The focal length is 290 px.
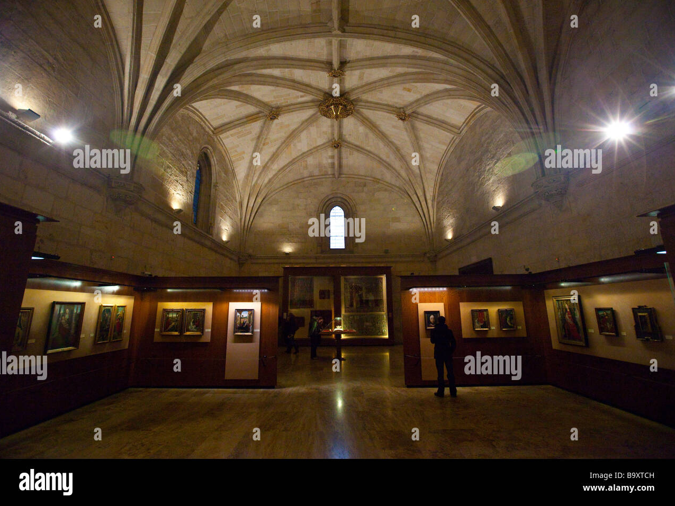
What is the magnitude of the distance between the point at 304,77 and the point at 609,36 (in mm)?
9089

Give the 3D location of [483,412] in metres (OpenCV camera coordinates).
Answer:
(2.52, 2.76, 5.06)

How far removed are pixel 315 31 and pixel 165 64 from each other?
14.4 ft

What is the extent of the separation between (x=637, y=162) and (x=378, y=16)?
7.54 metres

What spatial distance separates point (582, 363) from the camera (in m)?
6.04

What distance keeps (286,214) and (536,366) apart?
14478 mm

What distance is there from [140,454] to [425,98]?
13.6 m

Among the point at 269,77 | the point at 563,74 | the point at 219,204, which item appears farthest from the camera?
the point at 219,204

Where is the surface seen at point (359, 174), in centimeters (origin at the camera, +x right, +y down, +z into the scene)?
(132, -483, 1794)

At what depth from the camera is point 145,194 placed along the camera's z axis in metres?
8.50

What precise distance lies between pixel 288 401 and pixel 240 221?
1285 cm

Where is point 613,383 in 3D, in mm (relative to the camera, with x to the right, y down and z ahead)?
(5049, 2403, 5352)

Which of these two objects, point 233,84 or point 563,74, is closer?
point 563,74

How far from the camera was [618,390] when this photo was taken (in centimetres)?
525

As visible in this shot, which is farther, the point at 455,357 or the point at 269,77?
the point at 269,77

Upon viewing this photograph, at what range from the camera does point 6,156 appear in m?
4.79

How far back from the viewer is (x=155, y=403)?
223 inches

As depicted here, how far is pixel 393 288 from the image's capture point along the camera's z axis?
16635 millimetres

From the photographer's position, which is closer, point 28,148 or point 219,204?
point 28,148

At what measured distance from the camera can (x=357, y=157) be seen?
17.0 m

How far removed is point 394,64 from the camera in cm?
1008

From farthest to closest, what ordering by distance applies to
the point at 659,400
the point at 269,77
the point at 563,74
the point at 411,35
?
the point at 269,77, the point at 411,35, the point at 563,74, the point at 659,400

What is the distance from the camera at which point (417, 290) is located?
7.32 meters
